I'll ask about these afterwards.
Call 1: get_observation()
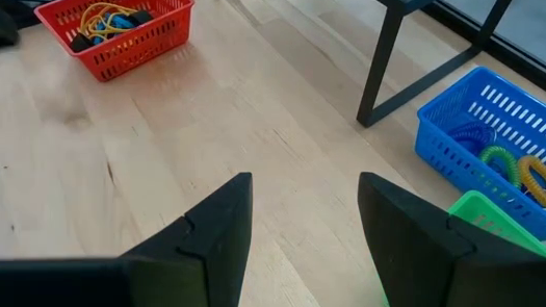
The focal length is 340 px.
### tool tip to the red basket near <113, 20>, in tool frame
left: 214 millimeters, up: 37 millimeters, forward: 340 millimeters

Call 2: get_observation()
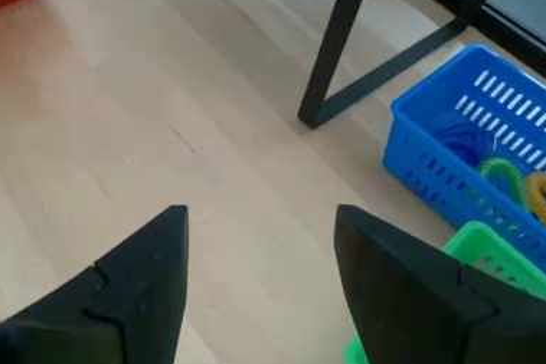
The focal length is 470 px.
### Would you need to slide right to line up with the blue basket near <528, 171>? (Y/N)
Y

